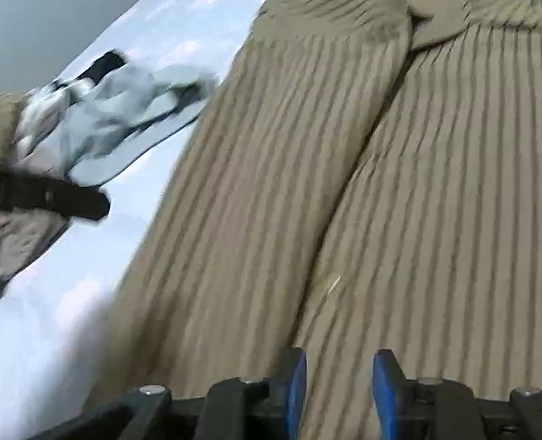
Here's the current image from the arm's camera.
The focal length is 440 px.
In this photo, of the spot at pixel [409, 165] and the spot at pixel [313, 397], the one closer to the camera is the spot at pixel [313, 397].
From the lens, the spot at pixel [517, 191] is about 23 centimeters away.
The camera's distance to the spot at pixel [526, 33] comes out to 31 centimeters.
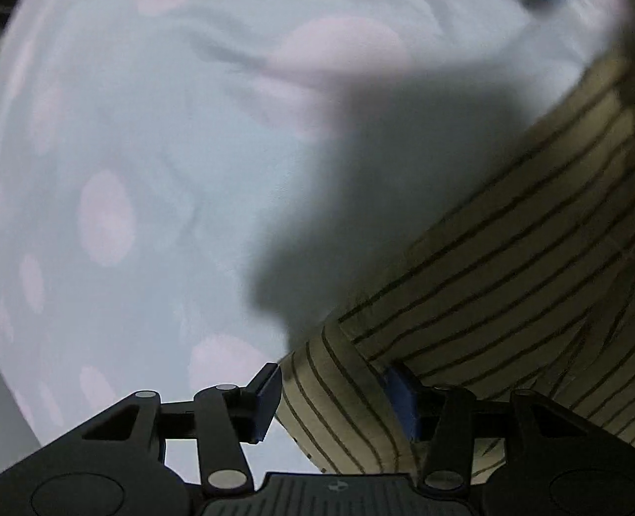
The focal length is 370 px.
In this photo, of the spot at pixel [543, 27] and the spot at pixel [316, 1], the one closer to the camera is the spot at pixel [543, 27].
From the lens, the spot at pixel [55, 112] is about 19 centimeters away.
The camera's distance to the spot at pixel [158, 410] comes out to 8 centimeters.
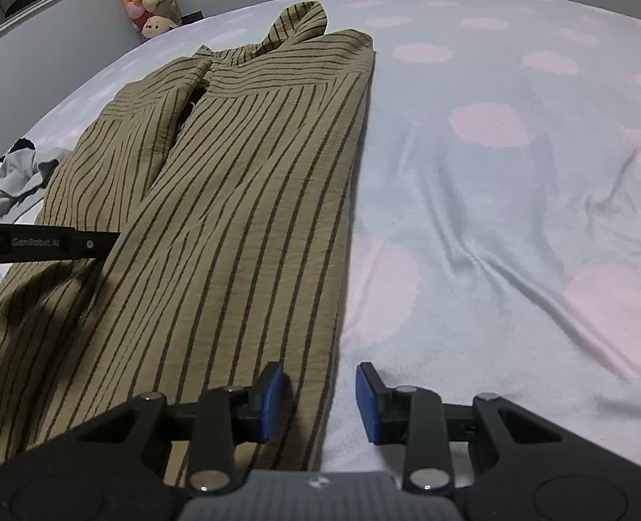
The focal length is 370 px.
In this photo, of the spot at pixel [497, 115] and the spot at pixel [346, 76], the one closer to the camera is the spot at pixel [497, 115].
From the lens, the spot at pixel [308, 57] is about 36 centimeters away.
The camera's distance to the spot at pixel [219, 64] comes out to 40 centimeters.
